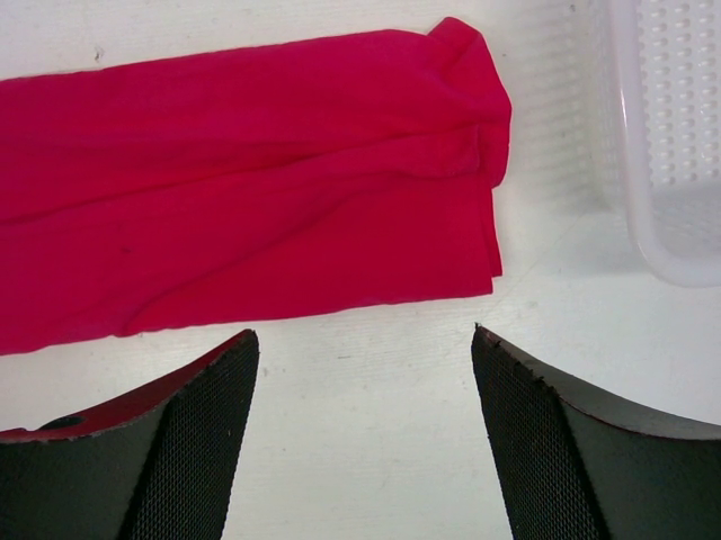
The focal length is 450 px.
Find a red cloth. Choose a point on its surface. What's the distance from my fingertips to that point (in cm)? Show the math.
Where the fingertips would meet: pixel (365, 330), depth ~ 14.9 cm
Red cloth: pixel (311, 177), depth ~ 30.1 cm
Ahead = object depth - fingertip depth = 30.1 - 14.9 = 15.2 cm
Right of the fingertips ~ -3.8 cm
Down from the fingertips ~ -8.6 cm
Total distance = sqrt(ahead**2 + right**2 + down**2) = sqrt(15.2**2 + (-3.8)**2 + (-8.6)**2) = 17.9 cm
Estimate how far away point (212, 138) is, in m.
0.302
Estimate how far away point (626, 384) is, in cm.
34.9
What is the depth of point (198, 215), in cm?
31.3
